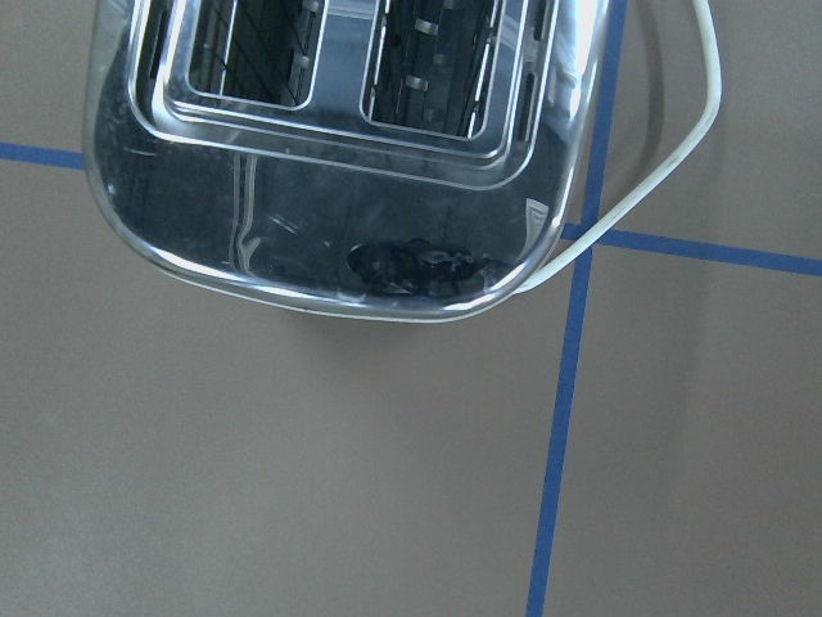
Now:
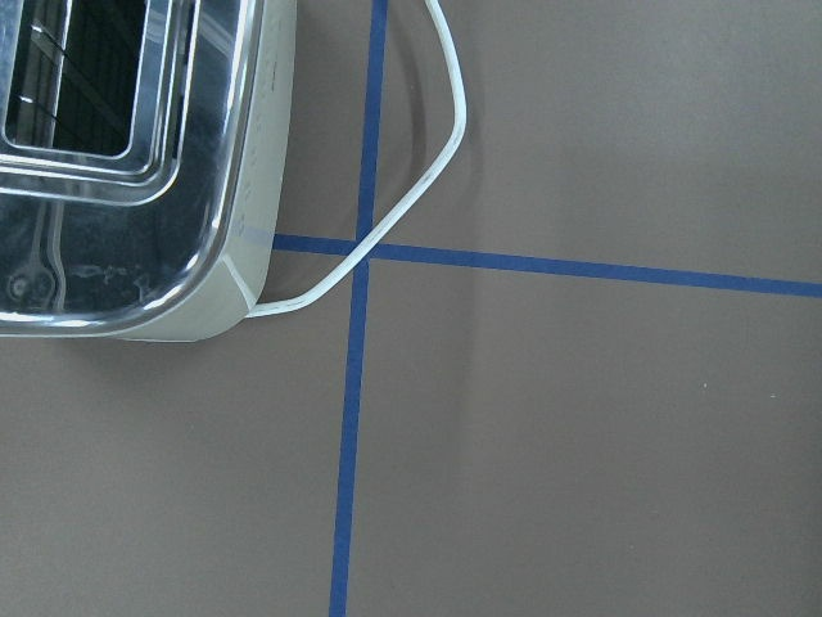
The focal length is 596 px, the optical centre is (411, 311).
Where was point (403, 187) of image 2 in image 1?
[635, 169]
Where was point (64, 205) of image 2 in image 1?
[419, 186]
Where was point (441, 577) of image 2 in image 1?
[644, 581]
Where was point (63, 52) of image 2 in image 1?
[387, 25]
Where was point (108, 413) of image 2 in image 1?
[329, 381]
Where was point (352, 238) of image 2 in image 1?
[577, 222]
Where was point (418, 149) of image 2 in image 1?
[653, 131]
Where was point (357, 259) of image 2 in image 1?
[588, 243]
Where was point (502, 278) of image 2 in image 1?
[736, 273]
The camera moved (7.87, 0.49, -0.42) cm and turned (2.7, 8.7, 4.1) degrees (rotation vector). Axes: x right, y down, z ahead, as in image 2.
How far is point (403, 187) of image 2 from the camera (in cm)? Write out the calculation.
Same point in image 1: (635, 169)
Lens distortion: small
With the camera's turn undone = (635, 169) rotated by (-2.7, -8.7, -4.1) degrees = (526, 192)
Parallax in x = 526 - 403 = 123 px
Pixels from centre = 526 - 411 = 115 px
Depth = (focal length * move right - pixels from centre * move ahead) / parallax = (596 * 7.87 - 115 * (-0.42)) / 123 = (4690.52 - (-48.3)) / 123 = 4738.82 / 123 = 38.5 cm
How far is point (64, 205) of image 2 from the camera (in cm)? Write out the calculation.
Same point in image 1: (419, 186)
Lens distortion: small
With the camera's turn undone = (419, 186) rotated by (-2.7, -8.7, -4.1) degrees = (320, 217)
Parallax in x = 320 - 64 = 256 px
Pixels from centre = 320 - 411 = -91 px
Depth = (focal length * move right - pixels from centre * move ahead) / parallax = (596 * 7.87 - (-91) * (-0.42)) / 256 = (4690.52 - 38.22) / 256 = 4652.3 / 256 = 18.2 cm
